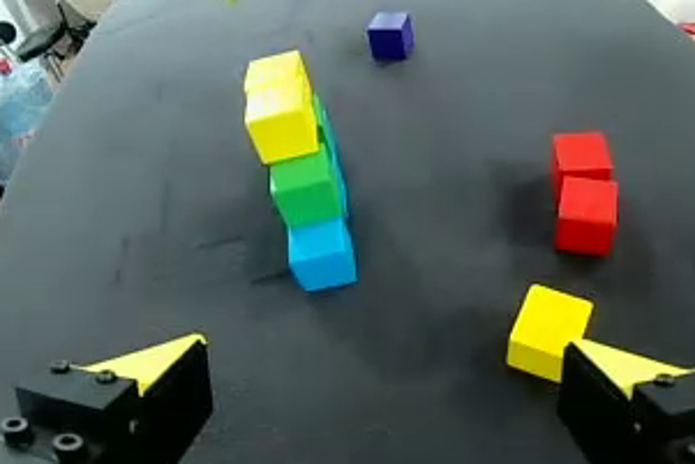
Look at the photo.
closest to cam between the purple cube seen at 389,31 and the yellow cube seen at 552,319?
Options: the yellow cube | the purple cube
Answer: the yellow cube
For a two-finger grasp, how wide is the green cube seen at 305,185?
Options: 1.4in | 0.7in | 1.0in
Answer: 1.4in
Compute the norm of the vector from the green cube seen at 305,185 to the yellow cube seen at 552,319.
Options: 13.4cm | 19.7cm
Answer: 13.4cm
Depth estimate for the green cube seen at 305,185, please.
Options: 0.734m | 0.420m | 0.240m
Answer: 0.240m
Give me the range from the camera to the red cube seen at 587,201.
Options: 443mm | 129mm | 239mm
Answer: 239mm
